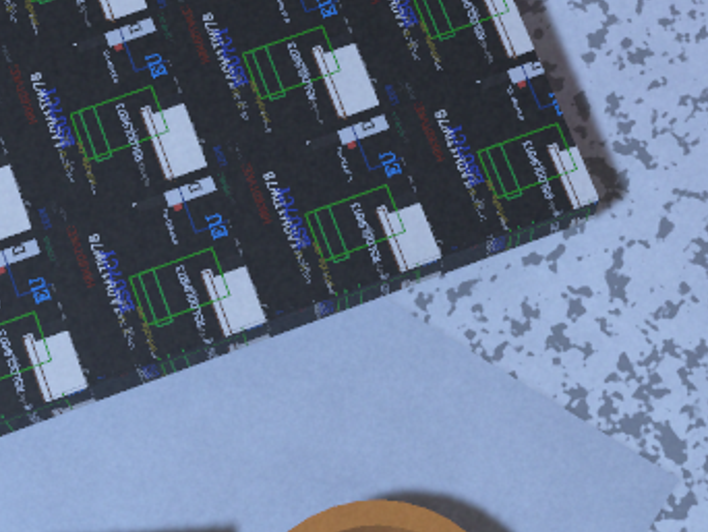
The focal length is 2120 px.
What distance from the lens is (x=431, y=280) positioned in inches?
30.08

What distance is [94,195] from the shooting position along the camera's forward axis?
752 millimetres

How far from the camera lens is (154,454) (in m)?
0.747

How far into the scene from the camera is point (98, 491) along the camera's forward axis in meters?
0.743

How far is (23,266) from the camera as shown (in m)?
0.745

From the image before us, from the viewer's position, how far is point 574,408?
74.9 cm

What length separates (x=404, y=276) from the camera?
74.8 cm

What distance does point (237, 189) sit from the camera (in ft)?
2.466

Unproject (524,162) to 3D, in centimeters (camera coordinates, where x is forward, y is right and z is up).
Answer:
(75.2, 6.1, 3.7)

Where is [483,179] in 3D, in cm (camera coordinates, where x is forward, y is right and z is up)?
(75.1, 4.6, 3.1)
